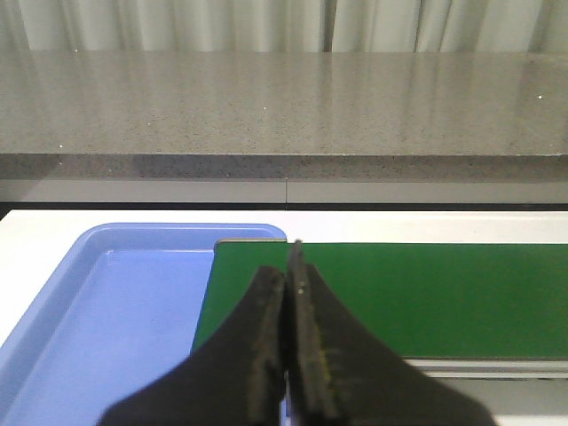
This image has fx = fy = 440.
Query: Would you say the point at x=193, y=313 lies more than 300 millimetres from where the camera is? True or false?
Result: True.
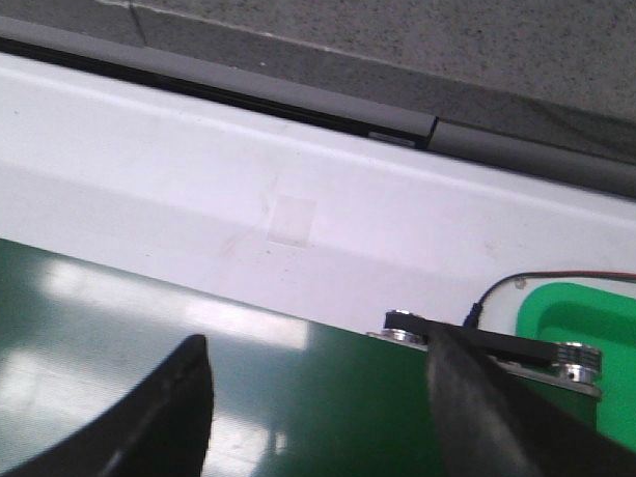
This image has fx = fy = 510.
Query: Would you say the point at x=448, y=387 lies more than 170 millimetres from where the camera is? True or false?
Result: False.
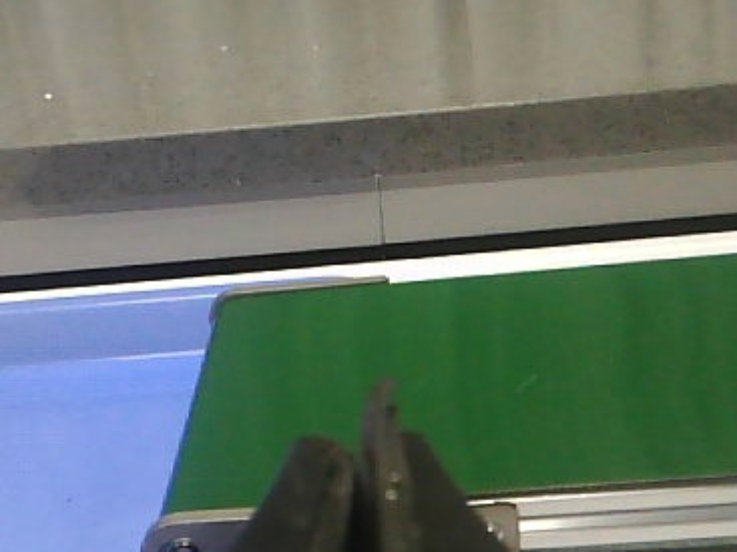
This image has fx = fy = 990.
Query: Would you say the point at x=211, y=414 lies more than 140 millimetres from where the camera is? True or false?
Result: True.
